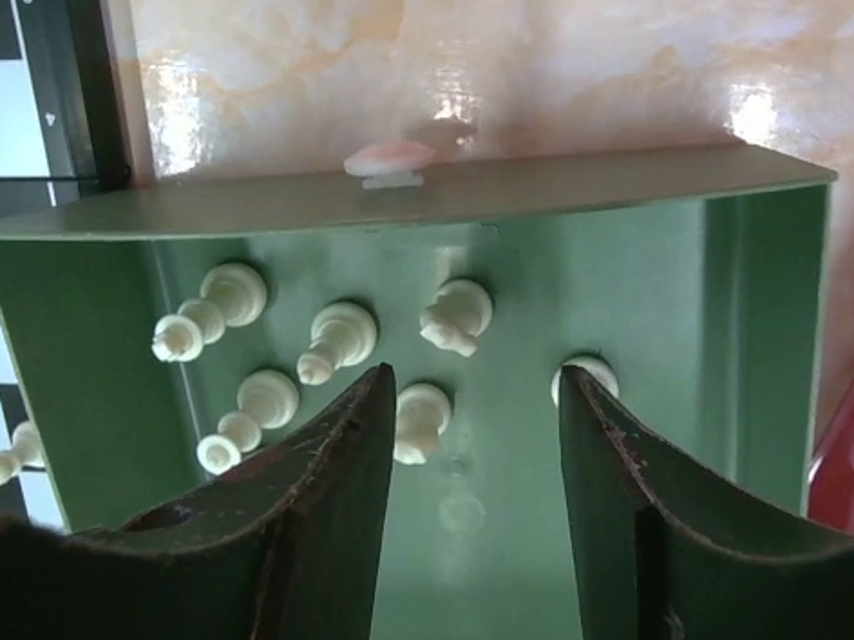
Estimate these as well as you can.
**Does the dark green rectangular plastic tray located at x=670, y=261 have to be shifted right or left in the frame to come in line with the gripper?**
Left

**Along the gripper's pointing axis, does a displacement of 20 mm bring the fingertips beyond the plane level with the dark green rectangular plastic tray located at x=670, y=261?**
No

